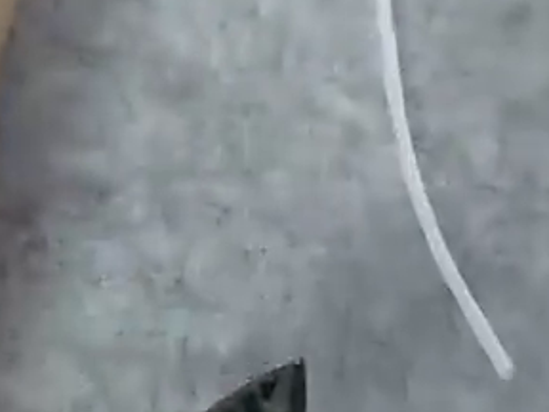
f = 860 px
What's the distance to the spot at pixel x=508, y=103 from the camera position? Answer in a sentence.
Seen from the camera, the spot at pixel x=508, y=103 lies at a depth of 19.0 cm.
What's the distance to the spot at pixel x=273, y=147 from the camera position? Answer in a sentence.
Seen from the camera, the spot at pixel x=273, y=147 lies at a depth of 18.1 cm.
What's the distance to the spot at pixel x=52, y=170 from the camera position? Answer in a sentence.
Seen from the camera, the spot at pixel x=52, y=170 lies at a depth of 17.6 cm.
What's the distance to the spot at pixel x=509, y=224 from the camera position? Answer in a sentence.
Seen from the camera, the spot at pixel x=509, y=224 lies at a depth of 18.4 cm.
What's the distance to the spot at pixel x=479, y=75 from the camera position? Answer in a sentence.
Seen from the camera, the spot at pixel x=479, y=75 lies at a depth of 19.1 cm.
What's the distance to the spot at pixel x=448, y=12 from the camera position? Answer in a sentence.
Seen from the camera, the spot at pixel x=448, y=12 lies at a depth of 19.3 cm.
